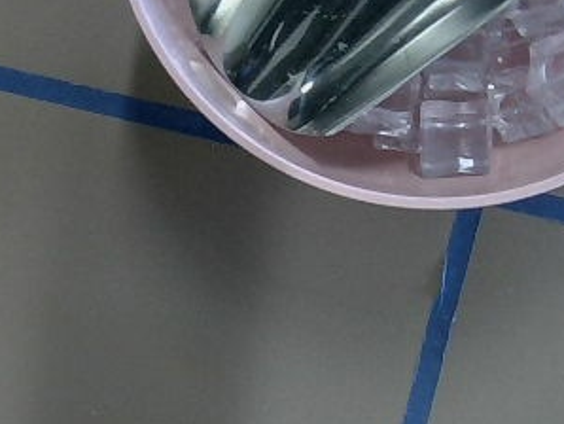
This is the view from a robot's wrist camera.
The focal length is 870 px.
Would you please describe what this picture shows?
A pink bowl holding clear, ice-like cubes and a shiny metallic object sits on a grey-brown surface marked with strips of blue tape.
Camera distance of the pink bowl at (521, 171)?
295 mm
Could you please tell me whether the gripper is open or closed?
I can't tell, because no gripper fingers can be clearly made out in the photo.
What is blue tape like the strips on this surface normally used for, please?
Marking or masking off areas
